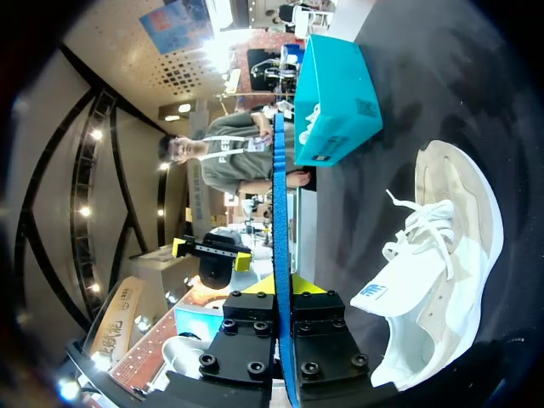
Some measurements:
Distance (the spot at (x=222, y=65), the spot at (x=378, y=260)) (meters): 6.48
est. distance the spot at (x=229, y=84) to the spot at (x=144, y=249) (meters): 6.31
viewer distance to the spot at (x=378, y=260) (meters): 0.34
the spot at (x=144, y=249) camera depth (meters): 4.53
